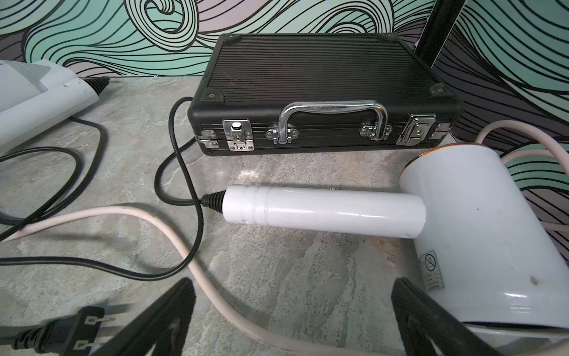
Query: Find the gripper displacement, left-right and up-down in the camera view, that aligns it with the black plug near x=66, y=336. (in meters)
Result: Roughly 0.150 m to the left and 0.061 m down.
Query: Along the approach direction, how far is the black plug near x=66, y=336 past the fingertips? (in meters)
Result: About 0.011 m, forward only.
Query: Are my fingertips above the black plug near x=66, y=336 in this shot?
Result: Yes.
